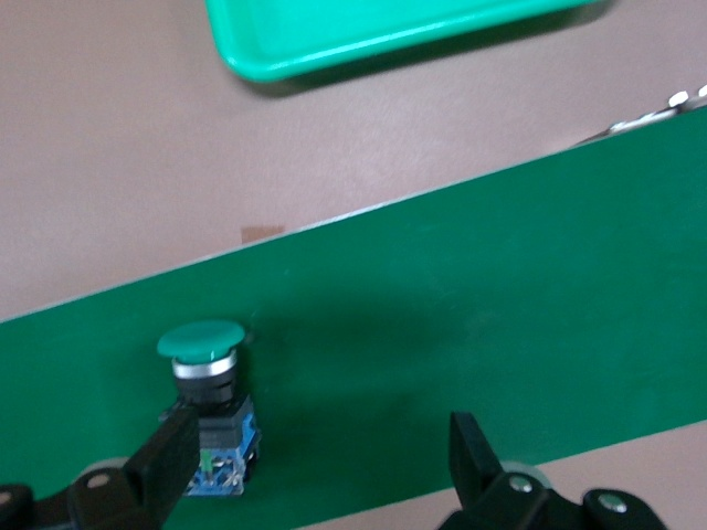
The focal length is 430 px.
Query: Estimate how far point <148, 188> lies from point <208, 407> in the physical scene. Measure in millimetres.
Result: 163
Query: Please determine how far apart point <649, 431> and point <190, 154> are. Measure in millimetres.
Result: 305
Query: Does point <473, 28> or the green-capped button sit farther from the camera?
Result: point <473, 28>
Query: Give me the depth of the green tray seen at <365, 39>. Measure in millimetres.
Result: 246
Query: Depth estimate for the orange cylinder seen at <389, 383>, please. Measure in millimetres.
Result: not in this picture
